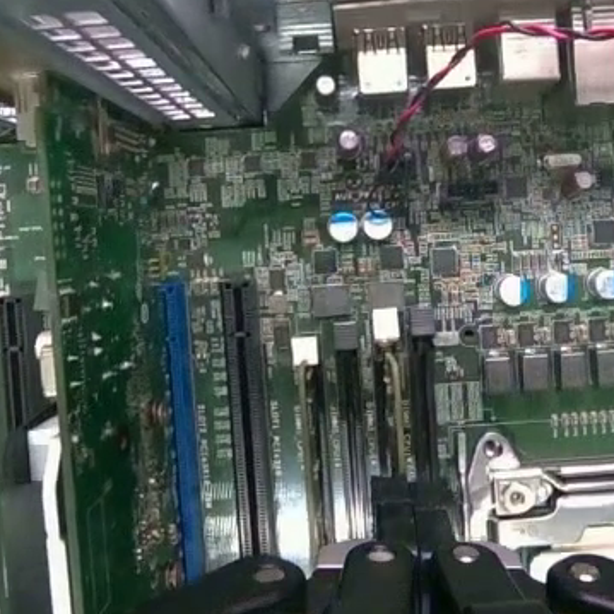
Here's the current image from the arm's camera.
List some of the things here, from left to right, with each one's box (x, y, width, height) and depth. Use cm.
- blue expansion slot: [159, 280, 46, 302], 18.6 cm
- black memory slot: [221, 279, 54, 277], 18.7 cm
- blue capacitor: [327, 210, 32, 35], 18.3 cm
- black memory slot: [335, 351, 34, 181], 19.1 cm
- black memory slot: [373, 352, 29, 125], 19.1 cm
- black memory slot: [409, 339, 31, 142], 18.9 cm

